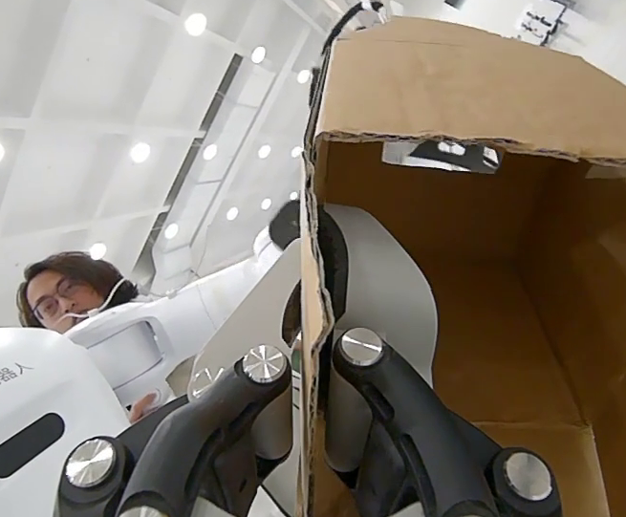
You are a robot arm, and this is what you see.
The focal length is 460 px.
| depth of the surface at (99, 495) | 71 mm |
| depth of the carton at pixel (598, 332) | 190 mm |
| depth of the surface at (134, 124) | 4012 mm |
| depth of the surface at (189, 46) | 4012 mm |
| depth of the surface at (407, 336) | 104 mm |
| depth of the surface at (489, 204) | 248 mm |
